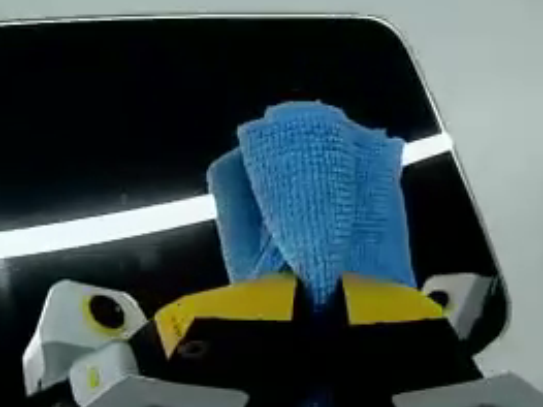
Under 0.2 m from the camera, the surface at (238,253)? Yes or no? yes
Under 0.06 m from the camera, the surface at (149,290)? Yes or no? no
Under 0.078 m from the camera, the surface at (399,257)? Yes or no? no
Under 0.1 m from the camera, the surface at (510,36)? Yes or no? no
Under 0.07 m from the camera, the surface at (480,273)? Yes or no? no
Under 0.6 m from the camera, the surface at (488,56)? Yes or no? yes
